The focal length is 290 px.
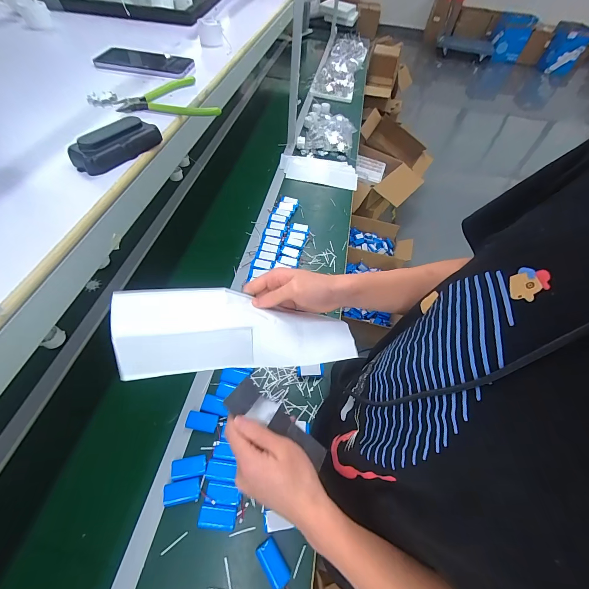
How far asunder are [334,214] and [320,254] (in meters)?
0.21

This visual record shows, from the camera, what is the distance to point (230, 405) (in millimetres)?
335

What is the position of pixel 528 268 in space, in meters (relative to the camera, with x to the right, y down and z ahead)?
(0.176, -0.019, 0.216)

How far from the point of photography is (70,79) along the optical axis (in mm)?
711

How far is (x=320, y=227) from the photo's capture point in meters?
1.03

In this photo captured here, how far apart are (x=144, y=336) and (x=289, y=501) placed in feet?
0.77

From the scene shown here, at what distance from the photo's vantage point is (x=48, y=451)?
702 mm

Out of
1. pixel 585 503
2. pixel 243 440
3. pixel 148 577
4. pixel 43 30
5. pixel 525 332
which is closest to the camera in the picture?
pixel 585 503

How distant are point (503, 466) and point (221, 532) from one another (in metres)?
0.55

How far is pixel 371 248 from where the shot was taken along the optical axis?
171.6cm

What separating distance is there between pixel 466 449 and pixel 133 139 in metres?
0.47

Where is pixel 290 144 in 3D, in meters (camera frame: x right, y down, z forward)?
(-0.016, -0.667, 1.272)

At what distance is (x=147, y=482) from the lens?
0.74 meters

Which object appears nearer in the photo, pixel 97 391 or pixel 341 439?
pixel 341 439

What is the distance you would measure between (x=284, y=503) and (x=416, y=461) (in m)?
0.14

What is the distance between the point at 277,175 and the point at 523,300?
1.09m

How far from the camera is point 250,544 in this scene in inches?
20.89

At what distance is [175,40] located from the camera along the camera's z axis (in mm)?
667

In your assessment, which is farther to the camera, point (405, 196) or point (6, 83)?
point (405, 196)

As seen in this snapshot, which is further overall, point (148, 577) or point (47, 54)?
point (47, 54)

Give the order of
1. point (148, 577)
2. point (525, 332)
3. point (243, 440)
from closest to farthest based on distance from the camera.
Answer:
point (525, 332), point (243, 440), point (148, 577)

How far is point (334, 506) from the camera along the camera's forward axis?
306 mm

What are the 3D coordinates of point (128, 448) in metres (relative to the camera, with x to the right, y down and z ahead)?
(-0.463, 0.430, 0.801)
